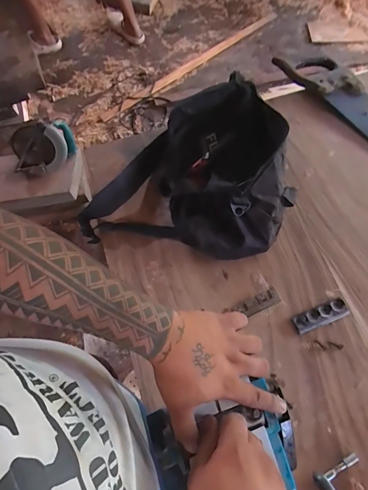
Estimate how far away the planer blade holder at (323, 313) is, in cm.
59.0
